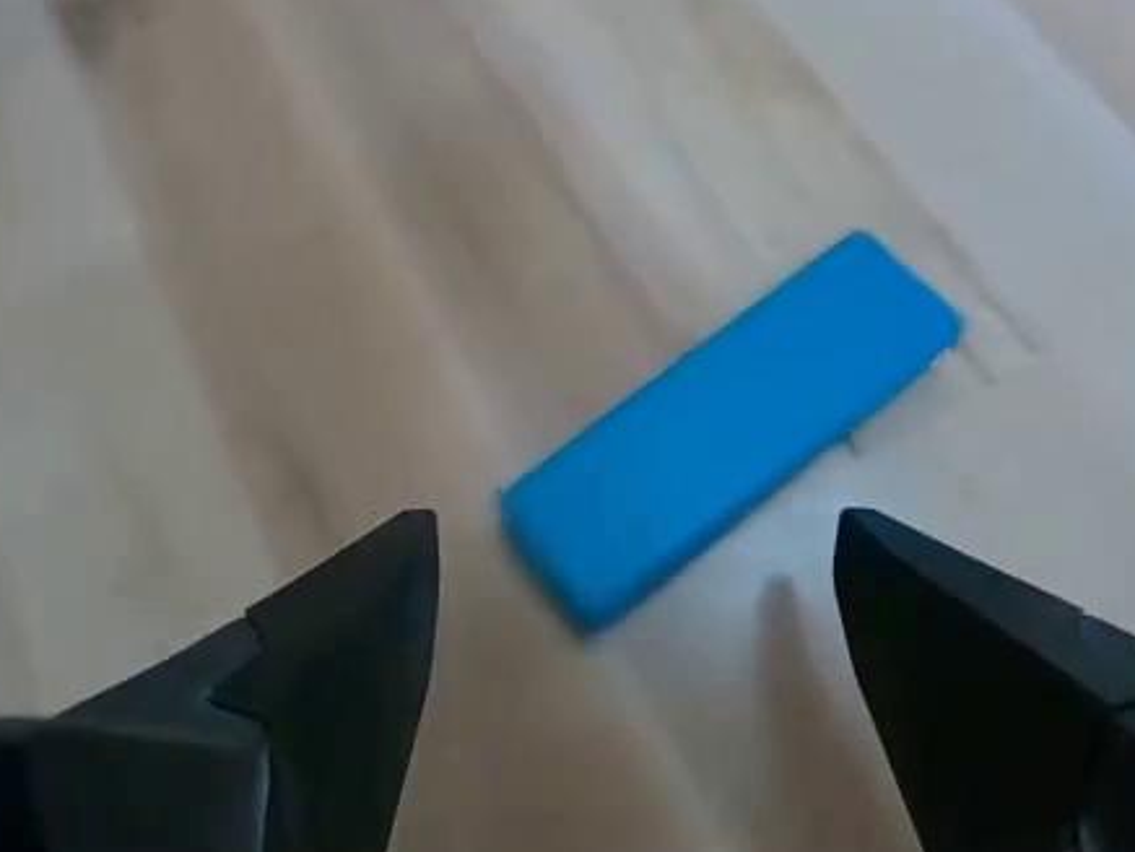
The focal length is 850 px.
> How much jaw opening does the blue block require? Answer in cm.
2.5 cm
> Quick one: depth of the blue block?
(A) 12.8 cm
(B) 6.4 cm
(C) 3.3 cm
A
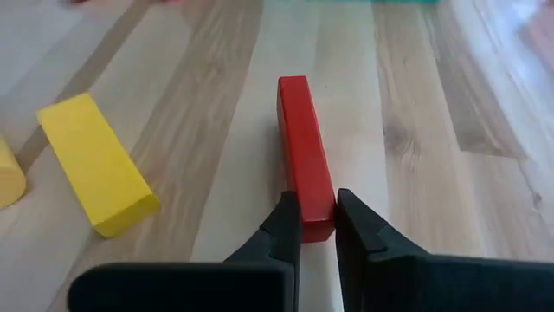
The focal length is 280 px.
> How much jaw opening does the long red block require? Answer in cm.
1.6 cm
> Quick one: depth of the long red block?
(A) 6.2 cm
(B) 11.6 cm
B
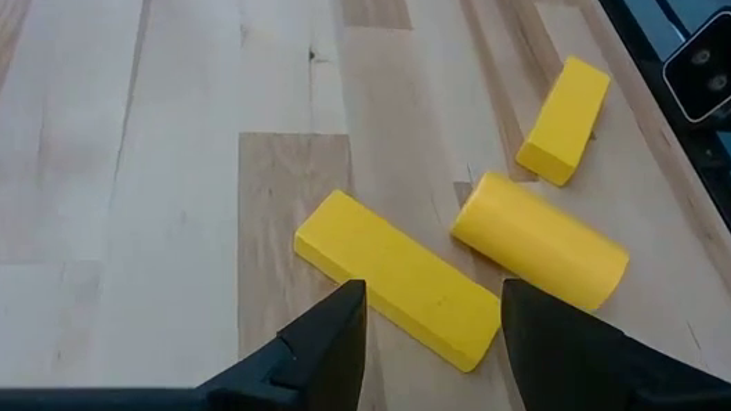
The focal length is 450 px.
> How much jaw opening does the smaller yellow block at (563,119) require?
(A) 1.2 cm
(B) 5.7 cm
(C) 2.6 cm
C
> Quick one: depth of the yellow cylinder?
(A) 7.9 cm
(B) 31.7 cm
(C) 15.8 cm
C
